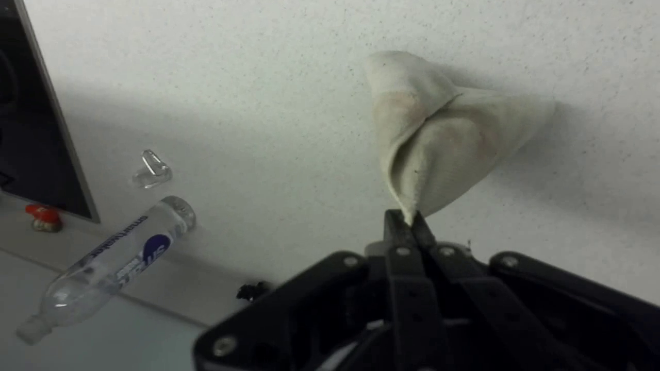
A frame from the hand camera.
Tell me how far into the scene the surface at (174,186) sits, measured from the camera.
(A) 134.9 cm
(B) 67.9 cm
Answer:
B
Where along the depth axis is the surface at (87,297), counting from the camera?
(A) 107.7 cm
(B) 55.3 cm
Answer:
B
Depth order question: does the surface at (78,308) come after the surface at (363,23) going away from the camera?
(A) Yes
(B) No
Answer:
A
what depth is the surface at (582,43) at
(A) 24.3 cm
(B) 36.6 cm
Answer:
B
